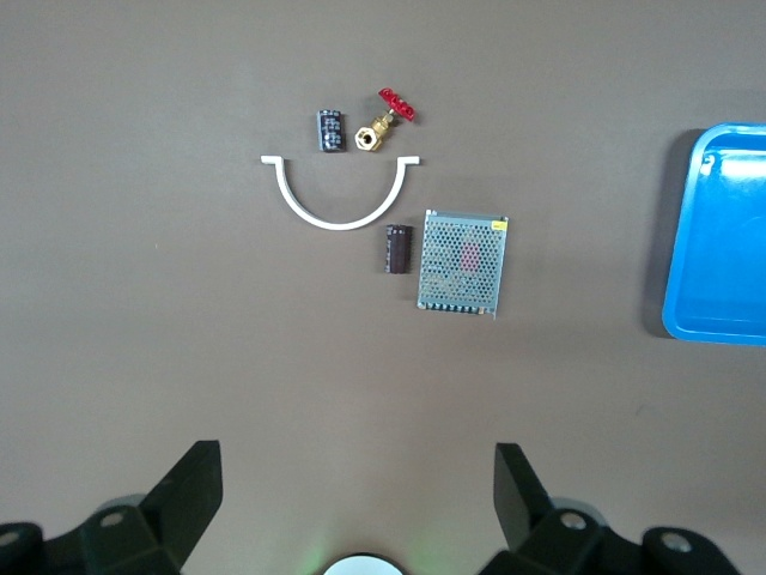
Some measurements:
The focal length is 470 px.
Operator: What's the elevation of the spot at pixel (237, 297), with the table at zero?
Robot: It's 0.0 inches up.
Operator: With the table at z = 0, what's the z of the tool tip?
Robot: The tips are 18.4 inches up.
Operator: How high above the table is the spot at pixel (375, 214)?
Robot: It's 0.9 inches up.
